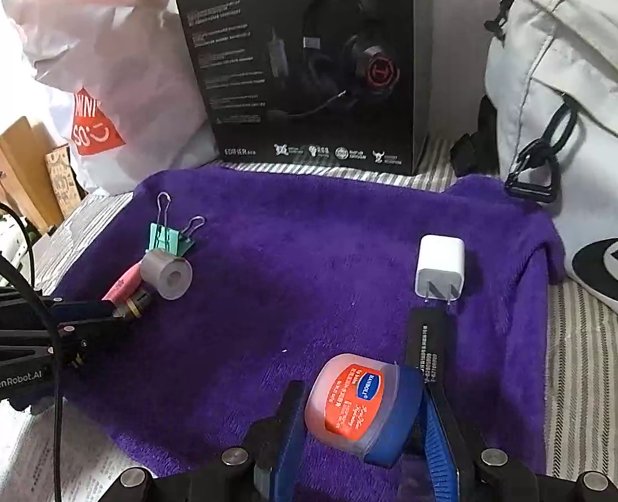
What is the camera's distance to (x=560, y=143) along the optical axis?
13.8cm

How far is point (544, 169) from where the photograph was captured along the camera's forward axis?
157 millimetres

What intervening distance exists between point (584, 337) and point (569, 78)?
0.511 ft

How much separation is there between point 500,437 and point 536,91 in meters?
0.182

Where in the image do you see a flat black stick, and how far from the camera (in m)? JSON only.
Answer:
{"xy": [428, 348], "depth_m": 0.162}

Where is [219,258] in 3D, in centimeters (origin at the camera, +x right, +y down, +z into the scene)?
(-6.8, 0.4, 25.8)

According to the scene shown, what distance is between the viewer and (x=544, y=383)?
11.6 cm

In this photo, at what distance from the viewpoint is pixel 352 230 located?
0.801 feet

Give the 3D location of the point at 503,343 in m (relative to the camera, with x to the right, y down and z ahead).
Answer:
(0.105, 0.048, 0.162)

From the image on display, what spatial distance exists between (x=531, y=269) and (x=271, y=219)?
0.622 feet

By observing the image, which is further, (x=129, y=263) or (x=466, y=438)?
(x=129, y=263)

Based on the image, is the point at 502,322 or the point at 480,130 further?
the point at 480,130

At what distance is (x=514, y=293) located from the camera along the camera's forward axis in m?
0.171

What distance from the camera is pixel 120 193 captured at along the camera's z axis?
0.394 meters

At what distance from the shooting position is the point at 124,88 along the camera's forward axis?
0.269 meters

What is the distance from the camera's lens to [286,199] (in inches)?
10.39

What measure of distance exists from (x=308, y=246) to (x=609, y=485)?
0.733 ft

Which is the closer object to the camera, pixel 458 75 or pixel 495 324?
pixel 495 324
